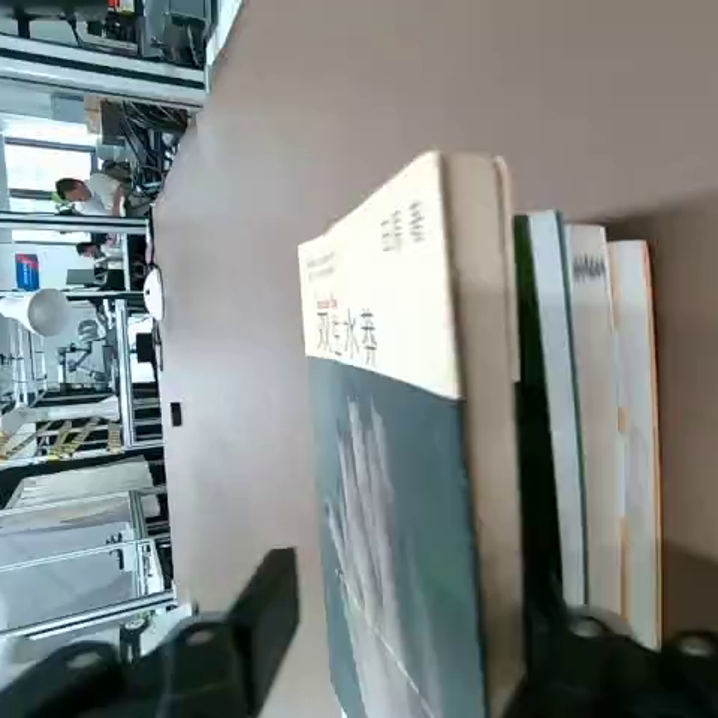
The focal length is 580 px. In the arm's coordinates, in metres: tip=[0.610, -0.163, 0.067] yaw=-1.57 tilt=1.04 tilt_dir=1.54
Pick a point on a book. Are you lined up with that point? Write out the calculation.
Book: pixel (407, 284)
Where the gripper would land, going straight down: (413, 564)
Gap right in the image ≈ 0.013 m
Gap up in the image ≈ 0.074 m
Image right, in the arm's axes = (cos(yaw), sin(yaw)) = (cos(-1.57), sin(-1.57)) = (0.001, -1.000)
Image up, in the arm's axes = (-sin(yaw), cos(yaw)) = (1.000, 0.001)
Move = gap right × image right + gap up × image up = 0.013 × (0.001, -1.000) + 0.074 × (1.000, 0.001) = (0.074, -0.013) m
Target = tip + move = (0.610, -0.163) + (0.074, -0.013) = (0.684, -0.176) m
Distance to move = √(0.074² + (-0.013)²) = 0.075 m
Lined up (within 0.02 m)? 0.075 ≥ 0.02, so no
